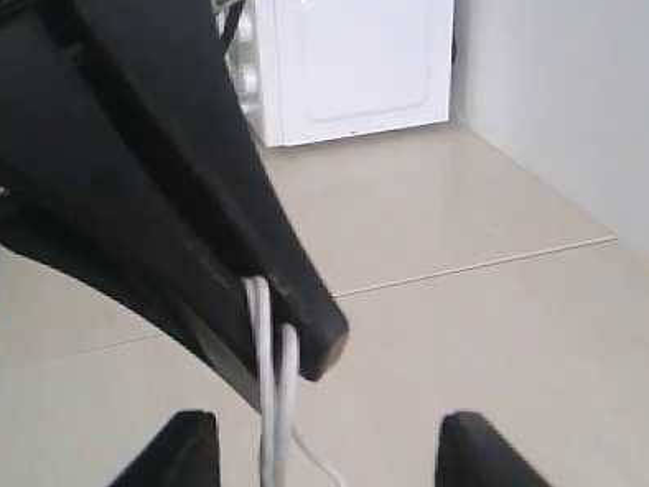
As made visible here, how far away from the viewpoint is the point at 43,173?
0.13 metres

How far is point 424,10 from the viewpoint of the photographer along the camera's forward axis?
1141 millimetres

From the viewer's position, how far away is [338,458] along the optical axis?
65.3cm

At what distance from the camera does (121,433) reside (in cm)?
69.0

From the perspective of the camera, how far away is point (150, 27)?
13.8cm

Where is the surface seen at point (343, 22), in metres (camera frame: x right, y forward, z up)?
(0.026, 1.114, 0.303)

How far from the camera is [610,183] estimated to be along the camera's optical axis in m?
0.92

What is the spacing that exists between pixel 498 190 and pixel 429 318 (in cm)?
29.5

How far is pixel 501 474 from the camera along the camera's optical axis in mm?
96

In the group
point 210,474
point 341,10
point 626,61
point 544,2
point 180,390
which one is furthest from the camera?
point 341,10

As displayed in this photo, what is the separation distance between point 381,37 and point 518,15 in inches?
7.67

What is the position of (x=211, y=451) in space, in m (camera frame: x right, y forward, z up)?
(-0.015, 0.107, -0.027)

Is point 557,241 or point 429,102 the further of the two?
point 429,102

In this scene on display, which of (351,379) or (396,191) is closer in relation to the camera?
(351,379)

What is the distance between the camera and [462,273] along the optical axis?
0.87 meters

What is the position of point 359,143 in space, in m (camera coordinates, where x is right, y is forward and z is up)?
(0.052, 1.187, 0.146)

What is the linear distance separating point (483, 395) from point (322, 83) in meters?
0.58

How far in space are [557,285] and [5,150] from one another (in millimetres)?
776

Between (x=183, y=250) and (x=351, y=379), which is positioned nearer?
(x=183, y=250)

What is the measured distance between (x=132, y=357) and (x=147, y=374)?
0.03 meters

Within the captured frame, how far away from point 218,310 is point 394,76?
107.3 cm

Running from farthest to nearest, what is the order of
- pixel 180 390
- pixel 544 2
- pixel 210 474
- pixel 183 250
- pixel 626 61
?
pixel 544 2
pixel 626 61
pixel 180 390
pixel 183 250
pixel 210 474

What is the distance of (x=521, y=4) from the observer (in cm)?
102.7
